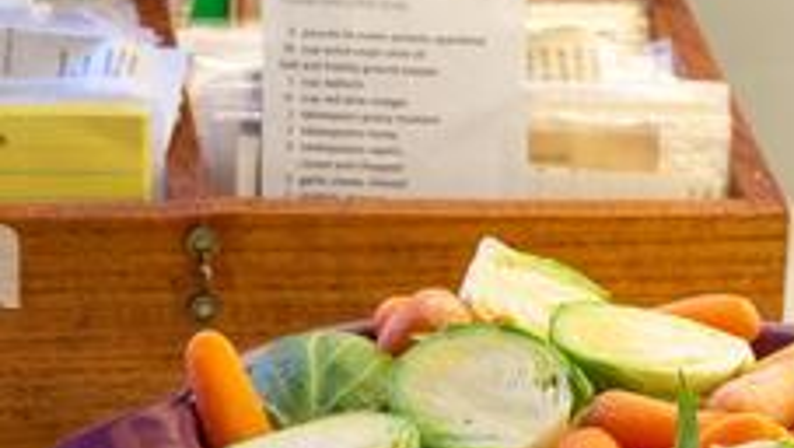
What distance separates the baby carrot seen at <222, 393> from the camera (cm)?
Depth: 112.9 cm.
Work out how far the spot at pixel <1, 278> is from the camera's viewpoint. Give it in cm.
It's roughly 141.8 cm from the lens.
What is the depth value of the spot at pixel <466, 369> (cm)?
112.4 cm, roughly.
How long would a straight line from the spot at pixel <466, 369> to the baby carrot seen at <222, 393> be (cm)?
5.6 cm
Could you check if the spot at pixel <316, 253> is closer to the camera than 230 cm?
yes
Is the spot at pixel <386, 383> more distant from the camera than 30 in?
yes
